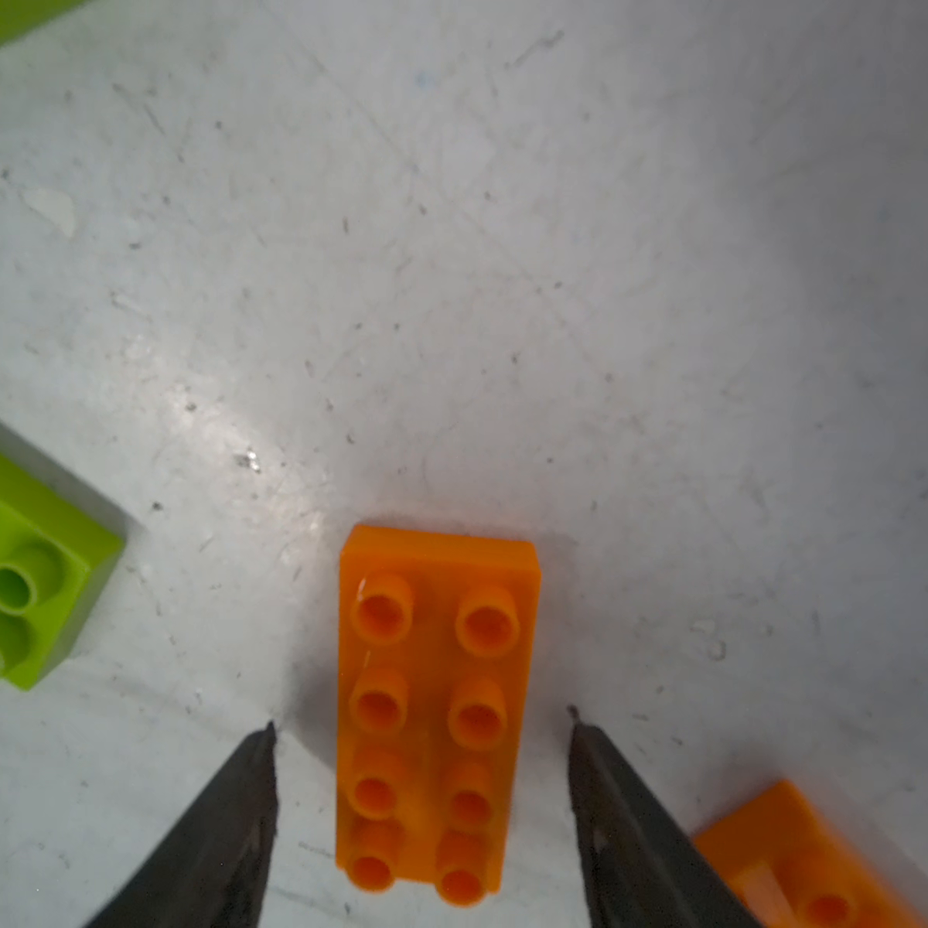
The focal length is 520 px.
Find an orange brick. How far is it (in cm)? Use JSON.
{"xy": [438, 597], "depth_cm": 8.0}
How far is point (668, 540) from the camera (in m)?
0.085
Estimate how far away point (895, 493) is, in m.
0.080
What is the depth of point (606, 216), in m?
0.075
